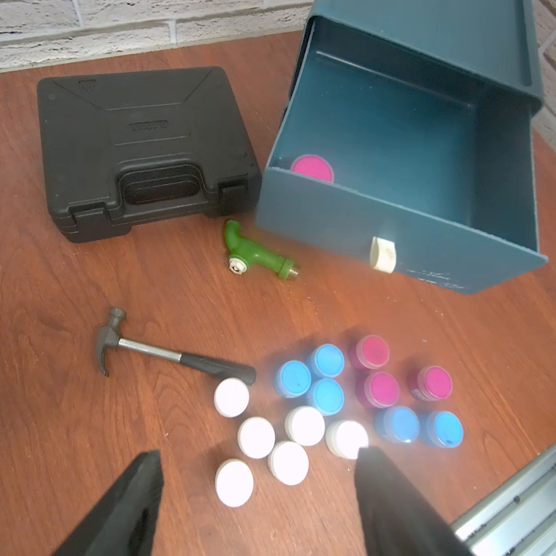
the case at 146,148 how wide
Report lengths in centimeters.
22.8 cm

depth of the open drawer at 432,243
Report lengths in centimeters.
20.8 cm

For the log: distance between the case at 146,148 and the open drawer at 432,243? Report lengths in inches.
12.3 in

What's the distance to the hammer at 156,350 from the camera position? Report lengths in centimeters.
34.4 cm

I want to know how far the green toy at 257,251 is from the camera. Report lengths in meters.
0.390 m

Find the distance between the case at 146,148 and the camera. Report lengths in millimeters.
369 mm

